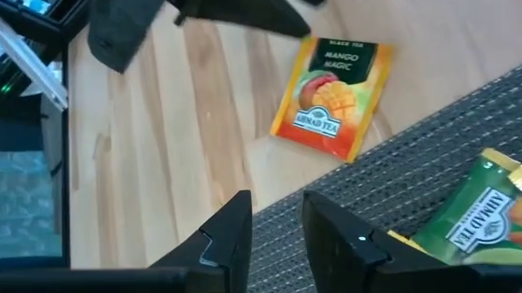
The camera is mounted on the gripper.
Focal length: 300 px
Prompt: To bring the green sachet at (478,217) into the middle of the view after focusing on the orange mango tea sachet at (330,95), should I tell the operator to pan right or left?
[A] right
[B] left
Response: [A] right

Prompt: With the least rotation, the arm should get the green sachet at (478,217) off the edge of the image. Should the camera yaw left or right?
[A] right
[B] left
Response: [B] left

